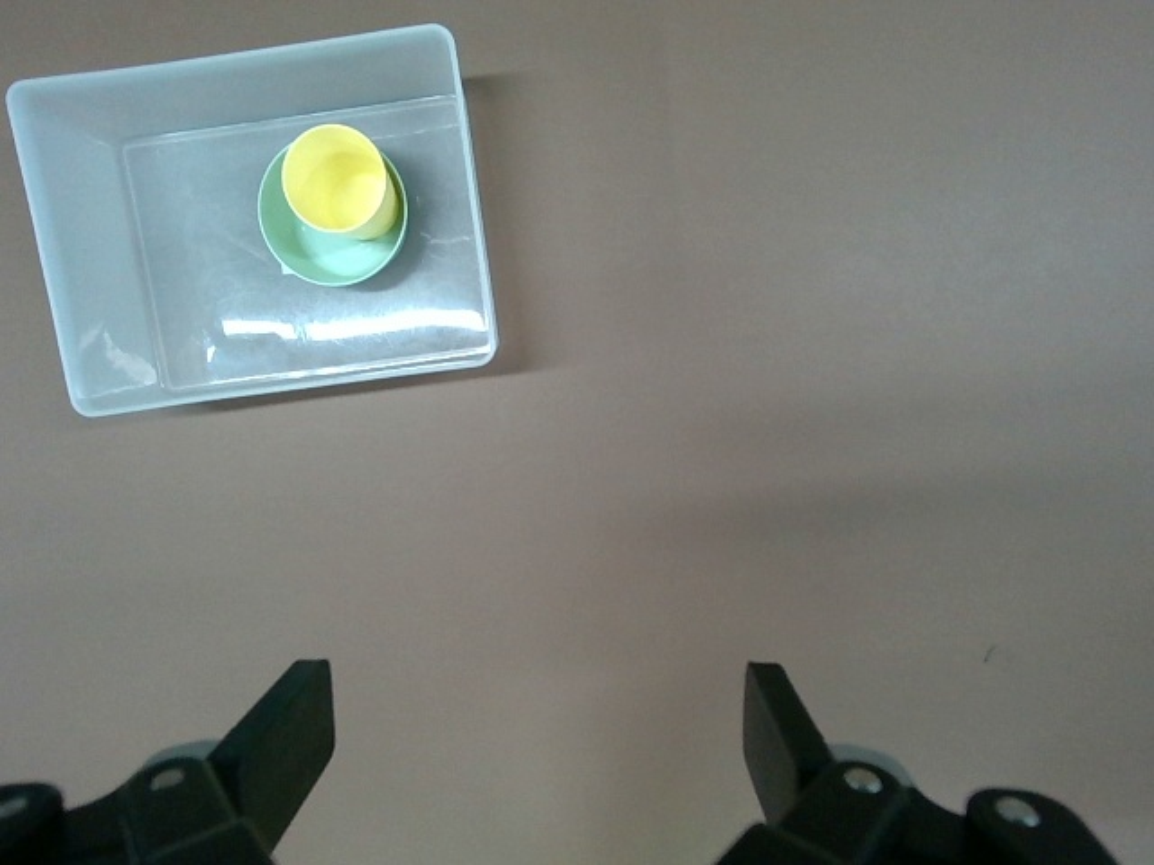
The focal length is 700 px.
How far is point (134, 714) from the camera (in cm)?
63.7
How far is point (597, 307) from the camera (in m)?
0.599
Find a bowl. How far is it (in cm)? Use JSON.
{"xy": [343, 254], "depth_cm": 59.5}
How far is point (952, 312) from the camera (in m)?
0.599
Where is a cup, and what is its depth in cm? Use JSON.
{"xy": [336, 179], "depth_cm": 54.5}
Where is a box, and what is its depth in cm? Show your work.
Location: (82, 251)
Edges: (230, 55), (277, 393)
Size in the image = sqrt((277 - 230)^2 + (393 - 55)^2) = 341 px
Physical size ≈ 25.4 cm
Depth = focal length * physical size / size in the image = 700 * 25.4 / 341 = 52.1 cm
